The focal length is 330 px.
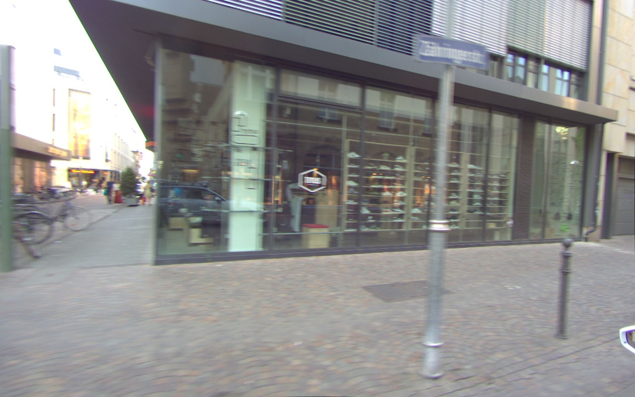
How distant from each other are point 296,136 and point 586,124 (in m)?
12.0

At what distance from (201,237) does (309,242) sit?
2.29m

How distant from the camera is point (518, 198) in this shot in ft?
31.9

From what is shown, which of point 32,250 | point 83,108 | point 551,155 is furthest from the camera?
point 83,108

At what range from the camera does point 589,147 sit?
10.9 metres

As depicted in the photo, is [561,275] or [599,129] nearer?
[561,275]

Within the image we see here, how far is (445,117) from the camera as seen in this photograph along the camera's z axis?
8.55 ft

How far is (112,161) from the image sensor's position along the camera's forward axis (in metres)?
74.6

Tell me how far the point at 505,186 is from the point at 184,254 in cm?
893

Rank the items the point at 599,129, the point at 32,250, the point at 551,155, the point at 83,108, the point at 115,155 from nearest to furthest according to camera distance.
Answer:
the point at 32,250 < the point at 599,129 < the point at 551,155 < the point at 83,108 < the point at 115,155

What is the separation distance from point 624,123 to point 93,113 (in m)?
70.3

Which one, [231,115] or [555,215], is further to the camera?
[555,215]

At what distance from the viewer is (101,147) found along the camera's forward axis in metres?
59.7

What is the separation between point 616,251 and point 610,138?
4984 millimetres

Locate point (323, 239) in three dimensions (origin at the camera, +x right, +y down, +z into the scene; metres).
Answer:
(0.09, 0.82, 7.27)

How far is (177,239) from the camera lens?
5.69 m

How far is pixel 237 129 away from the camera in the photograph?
21.3ft

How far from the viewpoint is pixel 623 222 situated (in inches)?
551

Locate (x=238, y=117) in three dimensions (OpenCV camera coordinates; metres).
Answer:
(-1.60, -1.58, 6.41)

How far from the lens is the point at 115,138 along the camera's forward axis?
2943 inches

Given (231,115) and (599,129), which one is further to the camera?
(599,129)

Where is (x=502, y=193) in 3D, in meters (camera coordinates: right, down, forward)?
(5.41, -0.21, 9.64)

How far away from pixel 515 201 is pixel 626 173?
805 centimetres
